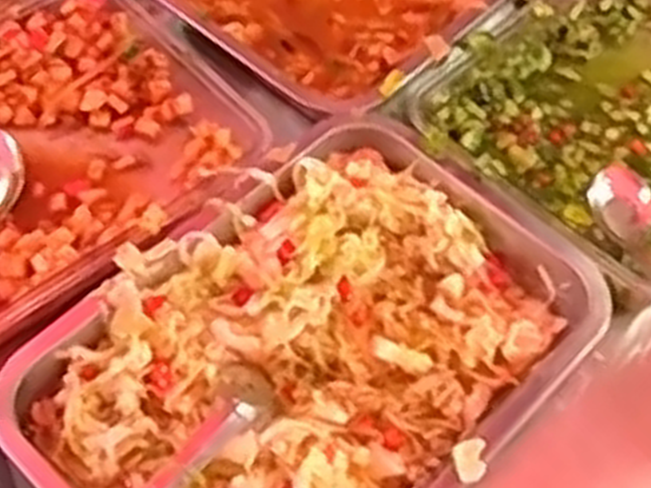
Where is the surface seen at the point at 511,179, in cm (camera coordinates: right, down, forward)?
(12.2, -4.3, 70.0)

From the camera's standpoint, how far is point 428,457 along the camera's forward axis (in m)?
0.572

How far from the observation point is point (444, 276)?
2.112 ft

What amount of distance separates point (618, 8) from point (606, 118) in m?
0.110

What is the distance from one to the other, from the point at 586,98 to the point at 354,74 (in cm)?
16.9

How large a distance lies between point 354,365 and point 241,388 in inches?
2.85

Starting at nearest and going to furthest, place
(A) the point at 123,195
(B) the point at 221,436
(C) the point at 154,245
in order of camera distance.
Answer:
(B) the point at 221,436 → (C) the point at 154,245 → (A) the point at 123,195

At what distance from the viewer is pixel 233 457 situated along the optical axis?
0.552 meters

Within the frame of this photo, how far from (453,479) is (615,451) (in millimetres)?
132

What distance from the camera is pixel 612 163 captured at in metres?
0.713

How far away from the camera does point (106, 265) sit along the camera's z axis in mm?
585

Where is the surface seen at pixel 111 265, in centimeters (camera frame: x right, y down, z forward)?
(-12.0, 1.2, 58.3)

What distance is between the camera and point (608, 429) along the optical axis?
0.629 metres

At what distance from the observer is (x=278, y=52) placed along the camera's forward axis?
0.725m

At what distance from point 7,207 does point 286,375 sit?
0.208 m

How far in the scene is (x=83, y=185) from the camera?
0.665 m

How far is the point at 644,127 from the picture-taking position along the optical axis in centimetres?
73.6

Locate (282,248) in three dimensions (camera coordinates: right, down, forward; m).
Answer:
(-0.025, 0.002, 0.614)

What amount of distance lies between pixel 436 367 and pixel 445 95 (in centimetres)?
19.3

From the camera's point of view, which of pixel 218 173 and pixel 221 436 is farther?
pixel 218 173

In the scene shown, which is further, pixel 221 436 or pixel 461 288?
pixel 461 288

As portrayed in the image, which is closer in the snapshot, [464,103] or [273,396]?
[273,396]

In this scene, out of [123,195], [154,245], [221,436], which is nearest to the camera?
[221,436]
